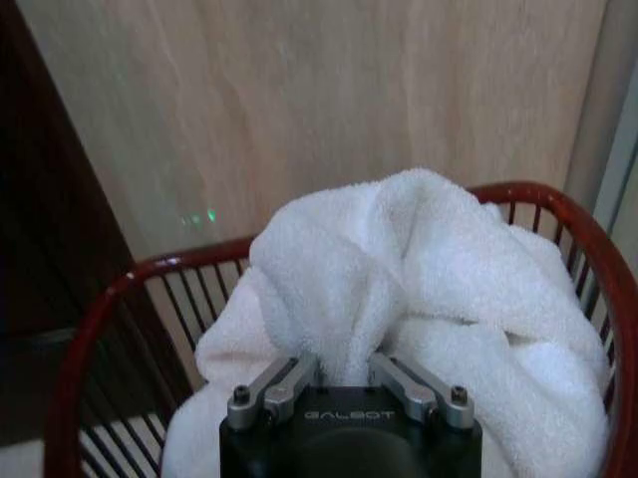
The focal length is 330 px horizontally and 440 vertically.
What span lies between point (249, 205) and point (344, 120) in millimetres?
156

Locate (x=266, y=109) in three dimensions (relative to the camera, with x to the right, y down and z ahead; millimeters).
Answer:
(-68, -124, 398)

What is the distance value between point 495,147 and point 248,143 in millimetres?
315

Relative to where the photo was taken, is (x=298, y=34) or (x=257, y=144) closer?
(x=298, y=34)

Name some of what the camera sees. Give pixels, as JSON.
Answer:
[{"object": "towel", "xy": [439, 260]}]

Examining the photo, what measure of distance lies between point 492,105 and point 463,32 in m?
0.078

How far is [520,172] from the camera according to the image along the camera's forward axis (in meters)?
0.422

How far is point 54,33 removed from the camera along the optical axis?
1.173 ft

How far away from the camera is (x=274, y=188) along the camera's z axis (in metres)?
0.439

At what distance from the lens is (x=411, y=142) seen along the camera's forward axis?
1.357 feet

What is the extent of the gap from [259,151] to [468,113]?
0.263 metres

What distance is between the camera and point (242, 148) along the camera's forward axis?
420 mm

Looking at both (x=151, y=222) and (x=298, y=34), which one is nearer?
(x=298, y=34)

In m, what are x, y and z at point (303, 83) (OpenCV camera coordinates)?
(-0.022, -0.143, 0.384)

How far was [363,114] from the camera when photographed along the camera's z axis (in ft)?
1.308

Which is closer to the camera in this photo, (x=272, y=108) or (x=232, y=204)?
(x=272, y=108)

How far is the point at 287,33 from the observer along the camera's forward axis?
1.182 feet

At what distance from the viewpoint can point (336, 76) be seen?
1.251 ft
